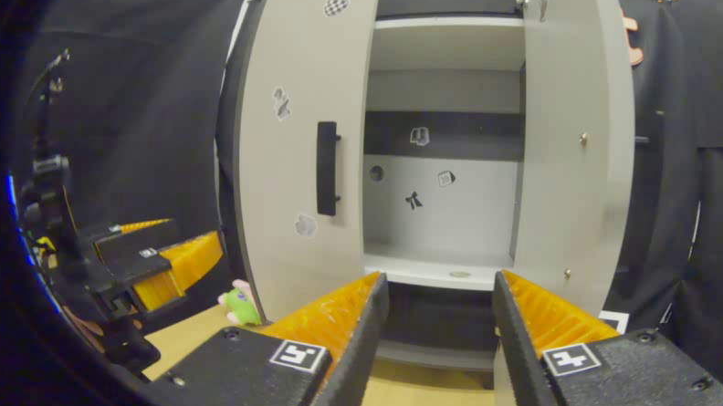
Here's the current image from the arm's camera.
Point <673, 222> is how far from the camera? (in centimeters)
48.9 centimeters.
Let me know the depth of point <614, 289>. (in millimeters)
599 millimeters.
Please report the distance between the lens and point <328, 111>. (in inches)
14.9 inches.
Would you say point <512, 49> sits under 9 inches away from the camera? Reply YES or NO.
NO.
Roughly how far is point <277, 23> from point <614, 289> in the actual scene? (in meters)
1.130 meters.
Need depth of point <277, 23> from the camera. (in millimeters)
396 millimeters.
